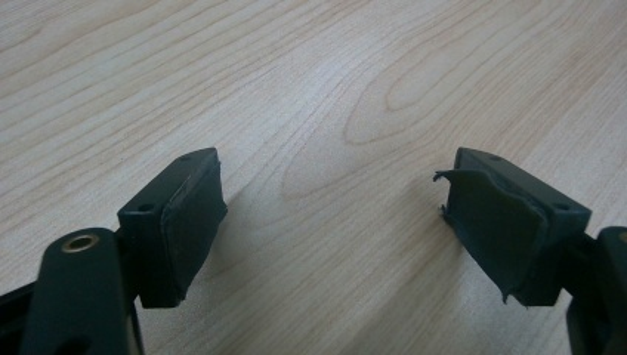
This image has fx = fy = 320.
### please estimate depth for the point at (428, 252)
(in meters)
0.099 m

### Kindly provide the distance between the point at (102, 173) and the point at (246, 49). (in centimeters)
7.3 cm

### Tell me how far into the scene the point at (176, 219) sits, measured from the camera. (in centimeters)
6.6 cm

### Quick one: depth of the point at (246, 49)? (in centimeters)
13.4 cm

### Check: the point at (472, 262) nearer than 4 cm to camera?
no

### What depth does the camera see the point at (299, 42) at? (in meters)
0.135 m

